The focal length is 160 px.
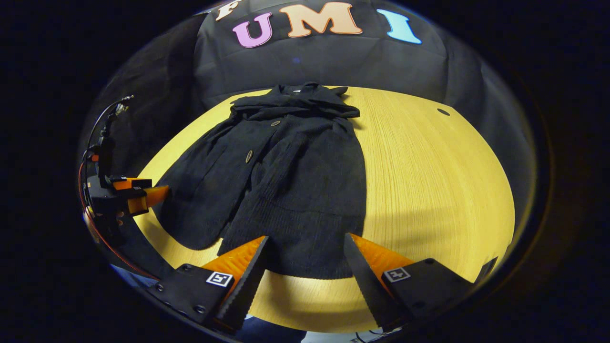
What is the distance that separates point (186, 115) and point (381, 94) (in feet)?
3.790

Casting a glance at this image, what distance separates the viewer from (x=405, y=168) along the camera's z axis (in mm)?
192

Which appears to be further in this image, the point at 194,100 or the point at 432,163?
the point at 194,100

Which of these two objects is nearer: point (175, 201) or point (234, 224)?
point (234, 224)

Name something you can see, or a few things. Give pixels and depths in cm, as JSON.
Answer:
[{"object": "black knitted button-front garment", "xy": [286, 176], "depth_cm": 19.1}, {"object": "yellow wood-grain table", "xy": [429, 181], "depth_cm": 17.0}]

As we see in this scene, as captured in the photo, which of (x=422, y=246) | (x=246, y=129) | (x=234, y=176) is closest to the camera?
(x=422, y=246)

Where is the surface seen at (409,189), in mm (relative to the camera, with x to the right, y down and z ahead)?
(138, 5, 169)

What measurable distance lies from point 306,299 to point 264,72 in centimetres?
101.3

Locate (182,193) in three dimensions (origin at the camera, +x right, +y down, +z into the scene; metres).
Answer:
(-0.198, 0.012, 0.203)

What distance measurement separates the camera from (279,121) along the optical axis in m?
0.298

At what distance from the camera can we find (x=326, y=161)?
21.5cm

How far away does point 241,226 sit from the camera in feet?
0.505

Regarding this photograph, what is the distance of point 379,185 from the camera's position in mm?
181

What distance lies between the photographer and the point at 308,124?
0.951 feet

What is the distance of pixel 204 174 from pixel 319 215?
20.1 cm

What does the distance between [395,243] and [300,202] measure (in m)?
0.117

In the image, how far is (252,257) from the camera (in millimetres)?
106

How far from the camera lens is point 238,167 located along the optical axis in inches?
9.00
